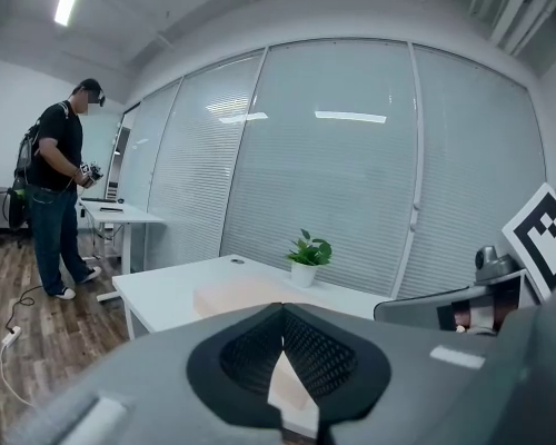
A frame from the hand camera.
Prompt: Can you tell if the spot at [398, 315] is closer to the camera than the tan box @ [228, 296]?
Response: yep

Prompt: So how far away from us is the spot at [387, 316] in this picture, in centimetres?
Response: 12.3 cm

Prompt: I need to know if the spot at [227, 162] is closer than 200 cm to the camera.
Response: yep

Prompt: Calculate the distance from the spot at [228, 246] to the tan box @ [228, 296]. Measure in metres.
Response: 0.772 m

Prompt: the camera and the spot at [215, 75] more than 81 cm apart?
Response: yep

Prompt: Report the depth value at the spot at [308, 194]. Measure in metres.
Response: 0.898 m

